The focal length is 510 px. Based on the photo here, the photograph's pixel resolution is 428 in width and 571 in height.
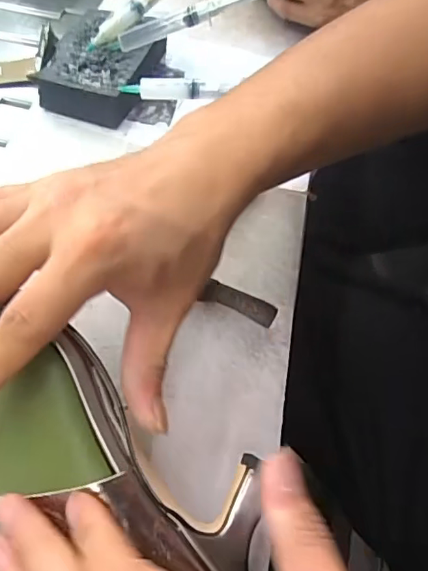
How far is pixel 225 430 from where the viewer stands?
0.31m

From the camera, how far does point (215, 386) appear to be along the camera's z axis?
0.32 m

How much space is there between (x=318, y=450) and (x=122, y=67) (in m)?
0.40

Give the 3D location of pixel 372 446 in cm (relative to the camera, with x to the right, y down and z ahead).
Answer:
(14.1, 14.8, 52.6)

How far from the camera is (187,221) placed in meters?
0.23

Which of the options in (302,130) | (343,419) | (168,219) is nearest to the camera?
(168,219)

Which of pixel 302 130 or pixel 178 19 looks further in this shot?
pixel 178 19

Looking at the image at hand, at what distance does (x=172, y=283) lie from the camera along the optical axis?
230 millimetres

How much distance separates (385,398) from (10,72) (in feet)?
1.71

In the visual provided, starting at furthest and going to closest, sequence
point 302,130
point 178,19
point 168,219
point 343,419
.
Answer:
point 343,419 > point 178,19 > point 302,130 > point 168,219

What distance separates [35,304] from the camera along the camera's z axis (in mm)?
195

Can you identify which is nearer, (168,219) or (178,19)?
(168,219)

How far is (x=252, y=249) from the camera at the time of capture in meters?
0.38

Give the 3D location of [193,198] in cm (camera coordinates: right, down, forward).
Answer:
(-1.1, -4.0, 23.1)

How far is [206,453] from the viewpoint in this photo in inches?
11.89

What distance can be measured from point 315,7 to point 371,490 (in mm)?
459

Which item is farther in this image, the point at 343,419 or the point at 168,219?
the point at 343,419

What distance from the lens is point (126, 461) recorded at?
0.754 feet

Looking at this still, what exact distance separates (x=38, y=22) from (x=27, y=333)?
56.5 centimetres

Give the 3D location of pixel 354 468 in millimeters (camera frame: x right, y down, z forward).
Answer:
(124, 168, 522)

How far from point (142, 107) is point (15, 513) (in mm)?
353

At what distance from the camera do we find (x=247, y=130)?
0.25 m

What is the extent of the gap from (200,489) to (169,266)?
0.14m
